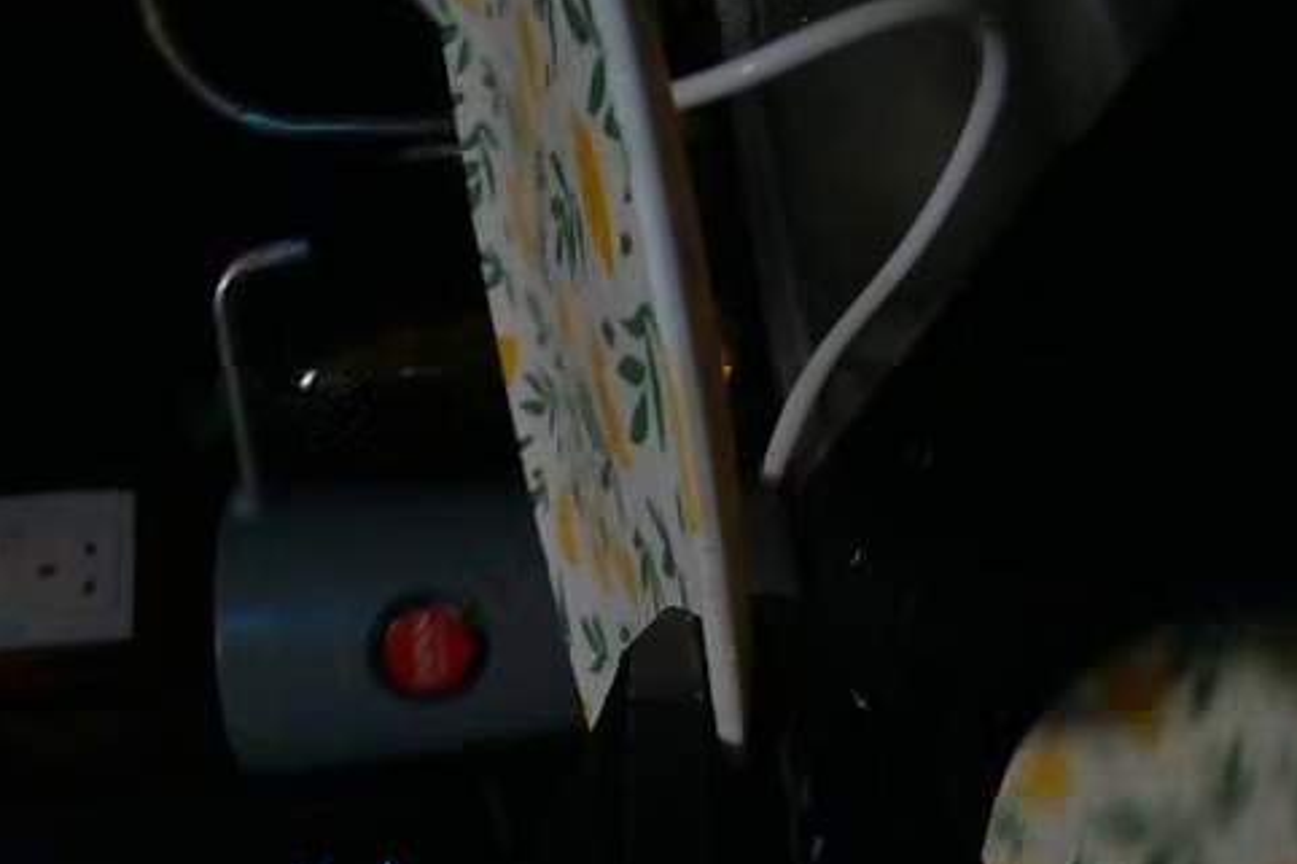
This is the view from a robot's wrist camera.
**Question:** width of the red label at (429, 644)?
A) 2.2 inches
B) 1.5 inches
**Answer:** B

